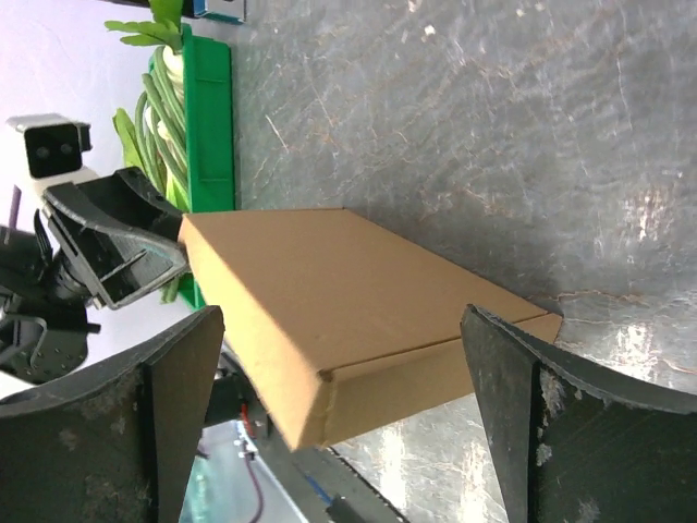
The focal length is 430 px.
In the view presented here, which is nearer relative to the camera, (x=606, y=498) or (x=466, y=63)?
(x=606, y=498)

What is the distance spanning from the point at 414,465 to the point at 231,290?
0.205 m

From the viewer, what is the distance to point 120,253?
1.016 feet

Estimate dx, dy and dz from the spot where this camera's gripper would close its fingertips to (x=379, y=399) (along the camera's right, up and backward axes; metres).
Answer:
(0.014, -0.032, -0.007)

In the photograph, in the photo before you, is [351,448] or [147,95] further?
[147,95]

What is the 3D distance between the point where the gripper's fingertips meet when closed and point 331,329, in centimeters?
1.7

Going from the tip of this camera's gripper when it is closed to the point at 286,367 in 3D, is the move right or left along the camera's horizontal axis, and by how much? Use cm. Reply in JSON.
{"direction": "left", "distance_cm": 1.9}

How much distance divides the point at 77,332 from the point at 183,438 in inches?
13.68

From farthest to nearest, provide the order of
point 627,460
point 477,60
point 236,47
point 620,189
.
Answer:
point 236,47 > point 477,60 > point 620,189 > point 627,460

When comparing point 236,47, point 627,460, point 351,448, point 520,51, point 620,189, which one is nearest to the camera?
point 627,460

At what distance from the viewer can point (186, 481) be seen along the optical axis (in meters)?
0.117

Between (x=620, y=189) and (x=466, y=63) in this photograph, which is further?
(x=466, y=63)

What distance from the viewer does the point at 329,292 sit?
19.6 centimetres

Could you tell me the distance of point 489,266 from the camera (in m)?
0.239

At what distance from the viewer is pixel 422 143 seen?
0.900ft

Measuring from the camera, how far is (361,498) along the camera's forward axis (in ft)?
1.252

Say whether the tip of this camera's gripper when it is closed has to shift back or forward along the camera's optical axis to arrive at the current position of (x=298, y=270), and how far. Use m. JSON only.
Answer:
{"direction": "forward", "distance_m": 0.066}

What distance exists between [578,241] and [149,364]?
185 mm

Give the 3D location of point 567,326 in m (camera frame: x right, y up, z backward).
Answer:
(0.107, -0.031, -0.204)

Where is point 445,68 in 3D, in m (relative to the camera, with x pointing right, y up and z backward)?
(0.059, 0.115, -0.251)

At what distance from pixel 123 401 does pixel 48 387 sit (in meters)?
0.014

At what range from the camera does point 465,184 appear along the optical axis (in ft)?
0.813

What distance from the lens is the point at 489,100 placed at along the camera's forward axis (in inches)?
8.99

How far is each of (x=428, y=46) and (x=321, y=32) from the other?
0.136 meters

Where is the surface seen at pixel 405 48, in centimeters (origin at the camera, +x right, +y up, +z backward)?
(3.9, 14.0, -27.8)

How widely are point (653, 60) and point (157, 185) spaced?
592 millimetres

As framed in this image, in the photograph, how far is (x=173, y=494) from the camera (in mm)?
107
